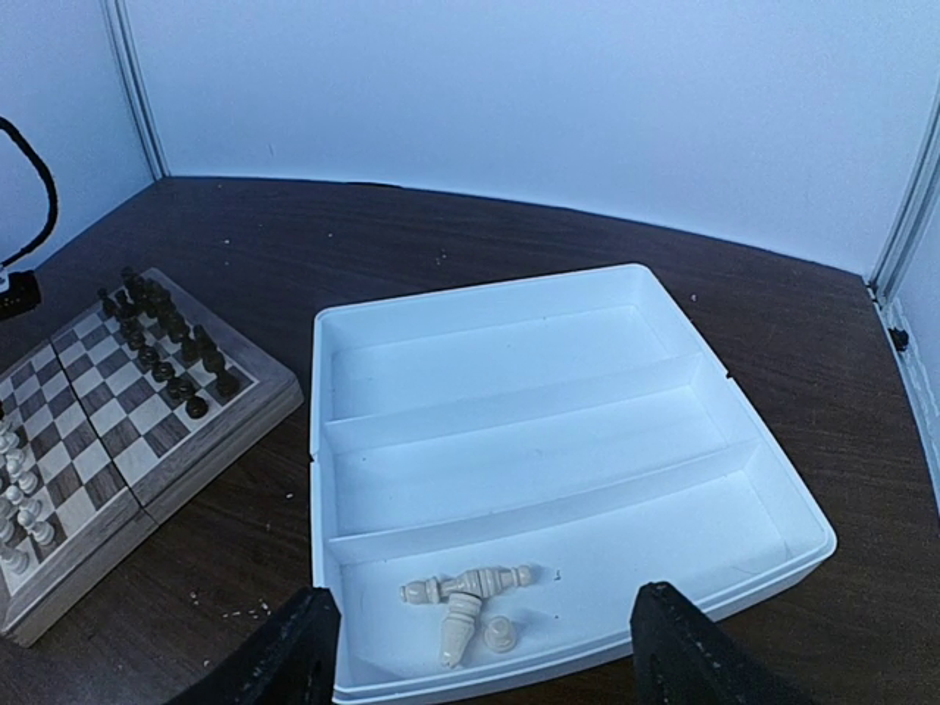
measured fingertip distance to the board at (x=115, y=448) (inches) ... 13
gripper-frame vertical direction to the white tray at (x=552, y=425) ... down
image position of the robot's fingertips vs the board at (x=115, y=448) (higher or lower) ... lower
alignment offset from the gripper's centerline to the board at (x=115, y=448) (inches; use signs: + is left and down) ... (10, 4)
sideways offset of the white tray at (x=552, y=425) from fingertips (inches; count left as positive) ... -2
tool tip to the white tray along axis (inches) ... 9
